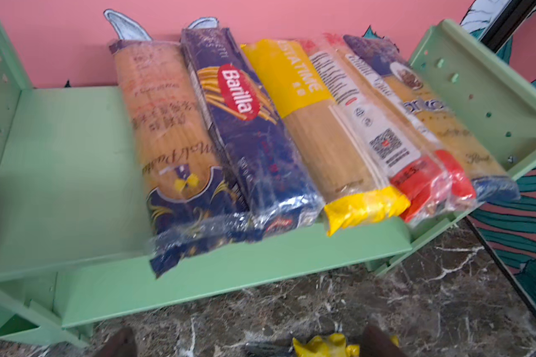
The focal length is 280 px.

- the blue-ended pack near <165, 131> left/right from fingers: 0.07 m to the left.
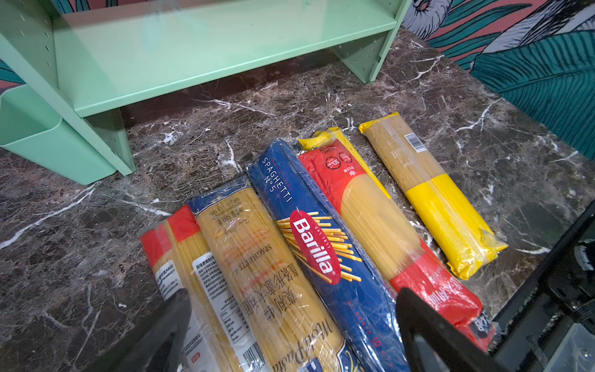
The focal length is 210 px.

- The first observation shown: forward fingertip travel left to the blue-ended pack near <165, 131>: 0.18 m.
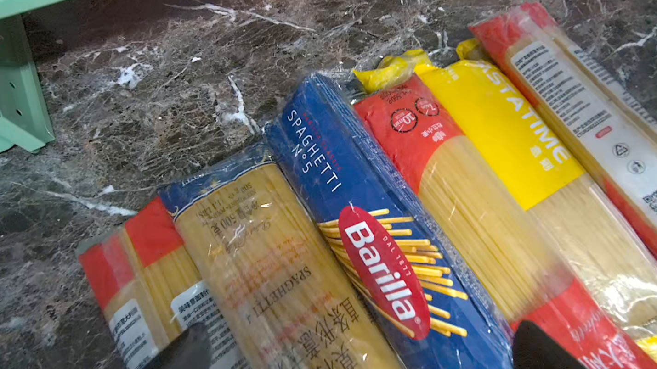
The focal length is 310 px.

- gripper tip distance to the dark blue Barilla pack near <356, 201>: 0.11 m.
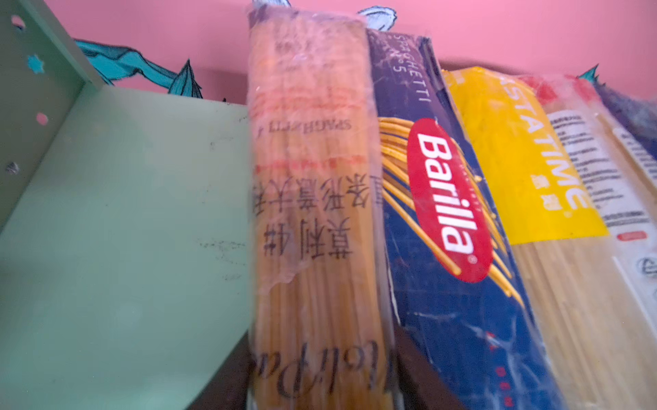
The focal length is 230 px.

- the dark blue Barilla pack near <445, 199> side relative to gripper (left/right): Right.
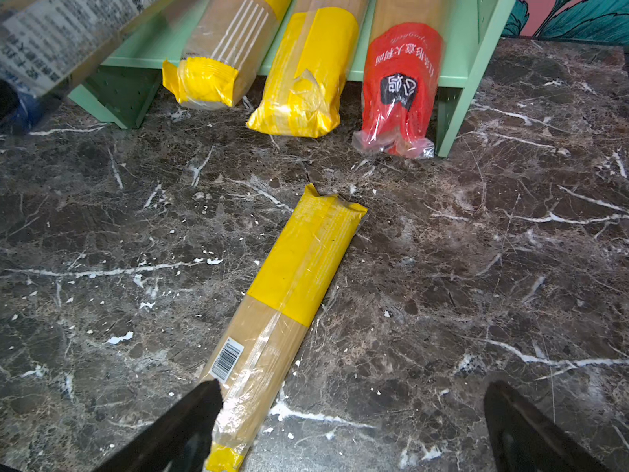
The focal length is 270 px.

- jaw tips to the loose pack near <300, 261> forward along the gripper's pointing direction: 0.21 m.
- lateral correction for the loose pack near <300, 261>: Left.
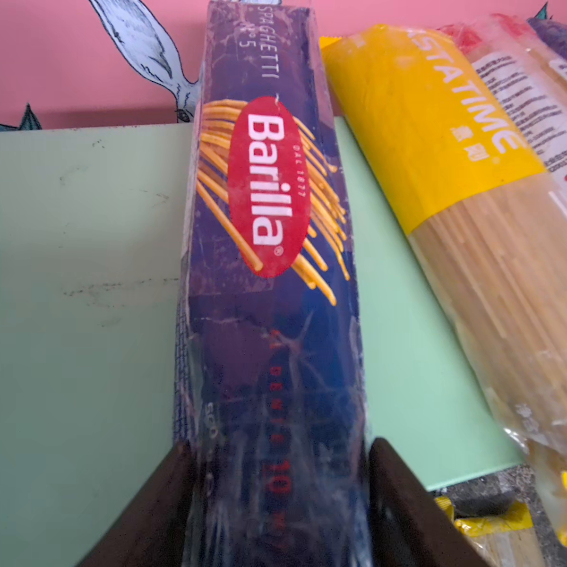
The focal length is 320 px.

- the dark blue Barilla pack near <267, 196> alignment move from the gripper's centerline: 0.00 m to the left, 0.06 m up.
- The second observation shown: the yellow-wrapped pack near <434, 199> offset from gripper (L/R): 0.22 m to the right.
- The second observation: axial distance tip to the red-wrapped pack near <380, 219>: 0.14 m.
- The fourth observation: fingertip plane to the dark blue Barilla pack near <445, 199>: 0.04 m.
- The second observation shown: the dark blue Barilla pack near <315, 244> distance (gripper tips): 0.13 m.
